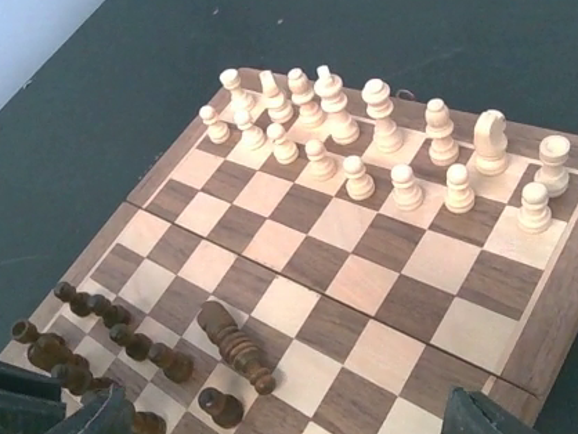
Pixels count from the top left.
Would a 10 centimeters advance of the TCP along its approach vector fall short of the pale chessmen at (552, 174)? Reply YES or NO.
YES
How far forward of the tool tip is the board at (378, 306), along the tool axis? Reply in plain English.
About 16 centimeters along the axis.
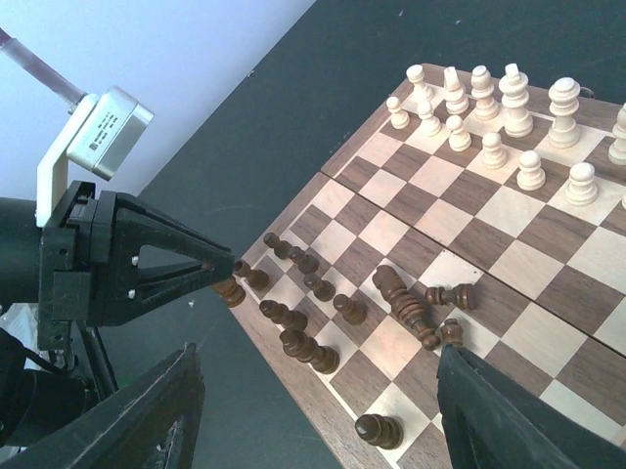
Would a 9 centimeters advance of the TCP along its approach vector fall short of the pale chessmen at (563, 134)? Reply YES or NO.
YES
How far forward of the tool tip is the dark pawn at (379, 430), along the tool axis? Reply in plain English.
About 6 centimeters along the axis.
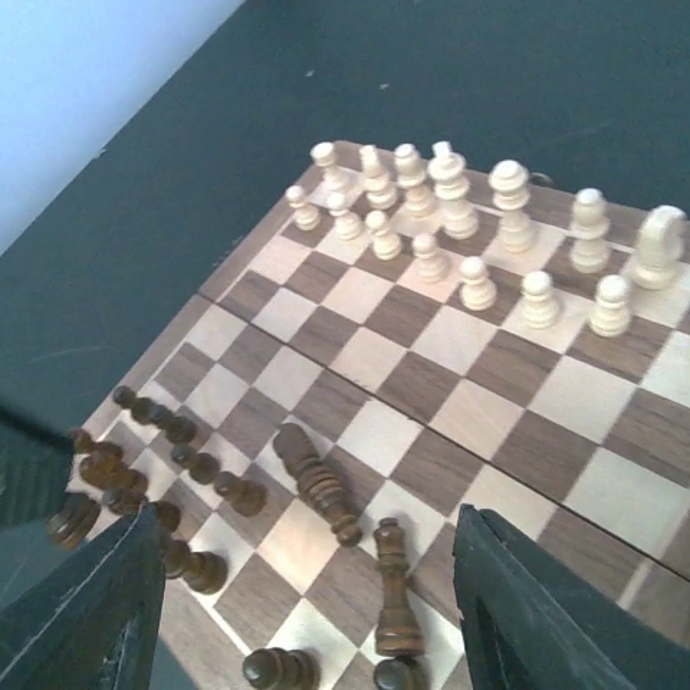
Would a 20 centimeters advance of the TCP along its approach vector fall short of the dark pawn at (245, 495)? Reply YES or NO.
NO
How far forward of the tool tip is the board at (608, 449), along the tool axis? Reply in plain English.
About 10 centimeters along the axis.
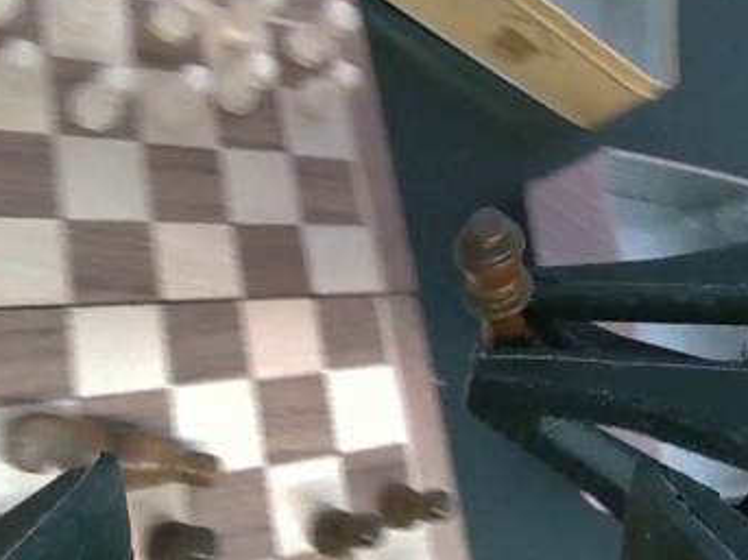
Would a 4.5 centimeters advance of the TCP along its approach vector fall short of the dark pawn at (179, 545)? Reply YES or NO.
YES
